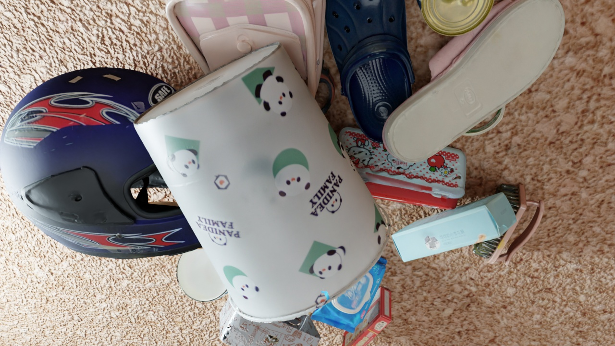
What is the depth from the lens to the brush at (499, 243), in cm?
71.0
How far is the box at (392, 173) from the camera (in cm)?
67.8
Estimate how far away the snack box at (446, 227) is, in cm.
68.2
